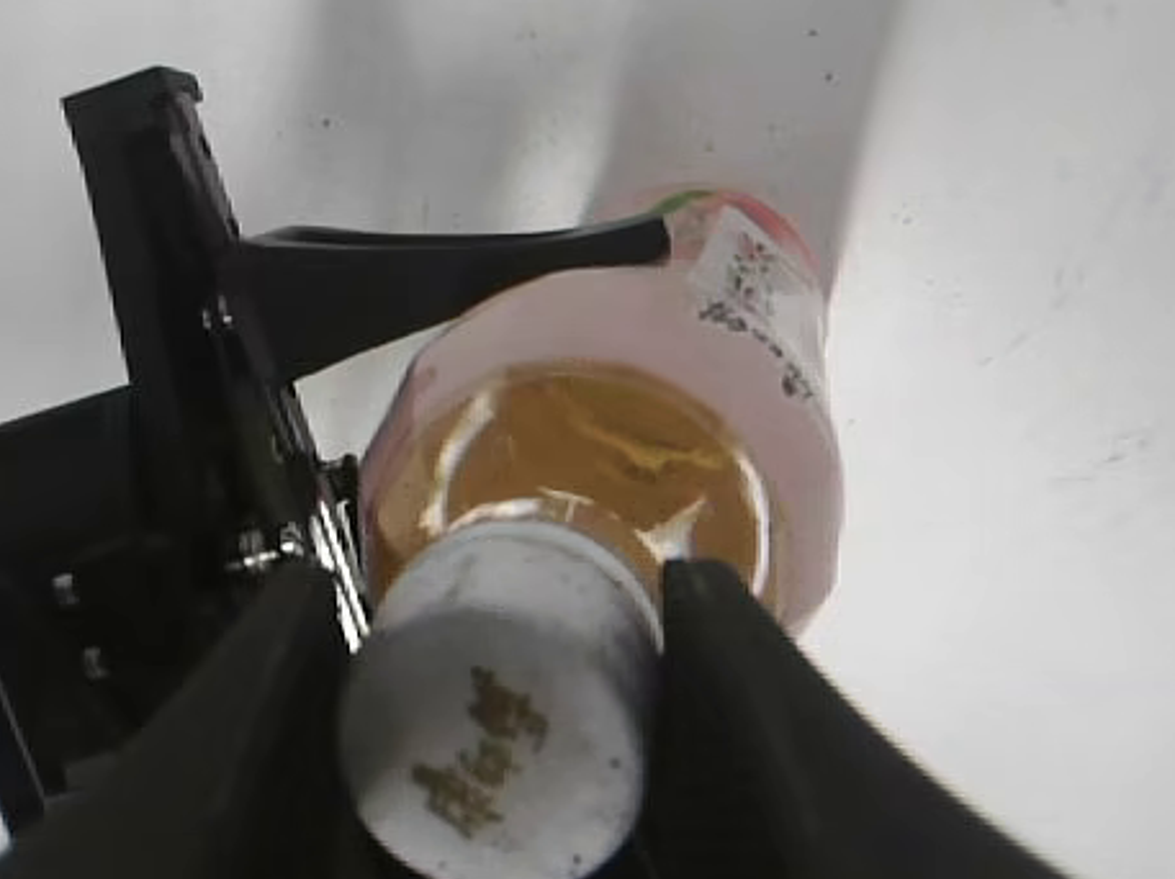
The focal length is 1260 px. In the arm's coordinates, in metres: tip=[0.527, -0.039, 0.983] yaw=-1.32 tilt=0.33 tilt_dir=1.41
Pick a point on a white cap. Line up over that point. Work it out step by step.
White cap: at (497, 697)
Spot straight below the gripper: (505, 657)
Offset right in the picture ≈ 0.005 m
Offset up in the picture ≈ 0.006 m, ignoring height (the point only appears below the landing spot because of the viewpoint)
Picture right, in the arm's axes = (cos(yaw), sin(yaw)) = (cos(-1.32), sin(-1.32)) = (0.248, -0.969)
Picture up, in the arm's axes = (-sin(yaw), cos(yaw)) = (0.969, 0.248)
Move = offset right × picture right + offset up × picture up = 0.005 × (0.248, -0.969) + 0.006 × (0.969, 0.248) = (0.007, -0.003) m
Target = tip + move = (0.527, -0.039) + (0.007, -0.003) = (0.534, -0.042) m
Distance to move = √(0.007² + (-0.003)²) = 0.008 m
Lined up before the move (within 0.02 m)? 0.008 < 0.02, so yes
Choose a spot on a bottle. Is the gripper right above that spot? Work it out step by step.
Bottle: at (605, 425)
Spot straight below the gripper: (505, 657)
Offset right in the picture ≈ 0.005 m
Offset up in the picture ≈ 0.016 m
Picture right, in the arm's axes = (cos(yaw), sin(yaw)) = (cos(-1.32), sin(-1.32)) = (0.248, -0.969)
Picture up, in the arm's axes = (-sin(yaw), cos(yaw)) = (0.969, 0.248)
Move = offset right × picture right + offset up × picture up = 0.005 × (0.248, -0.969) + 0.016 × (0.969, 0.248) = (0.017, -0.001) m
Target = tip + move = (0.527, -0.039) + (0.017, -0.001) = (0.544, -0.040) m
Distance to move = √(0.017² + (-0.001)²) = 0.017 m
Lined up (within 0.02 m)? 0.017 < 0.02, so yes
